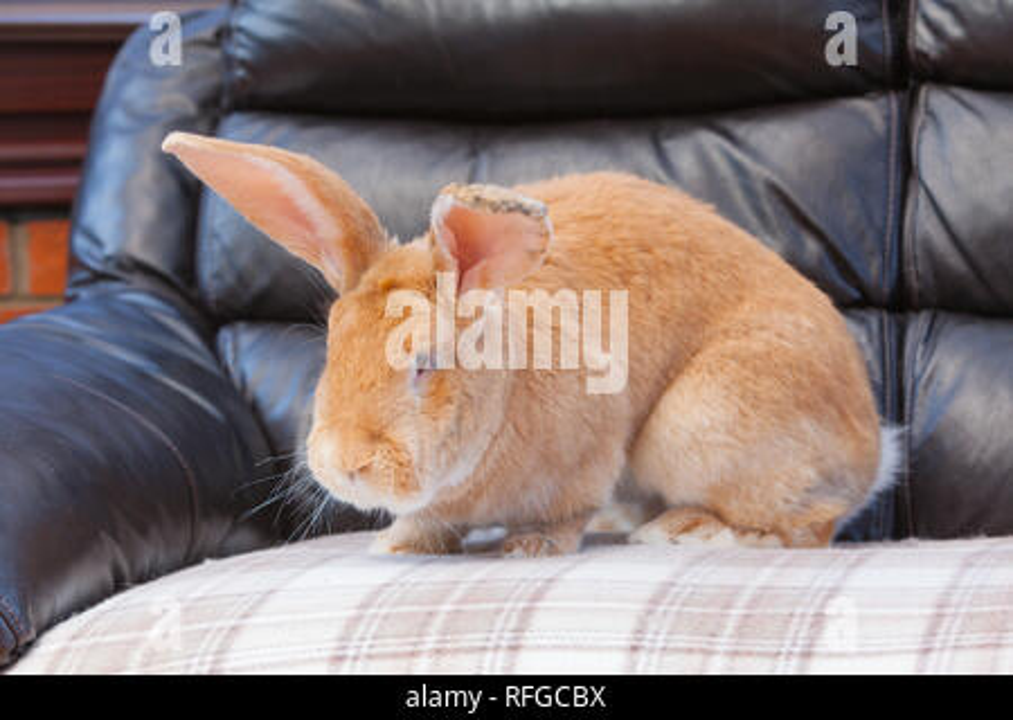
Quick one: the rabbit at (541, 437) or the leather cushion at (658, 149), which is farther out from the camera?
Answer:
leather cushion
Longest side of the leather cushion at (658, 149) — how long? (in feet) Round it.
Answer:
2
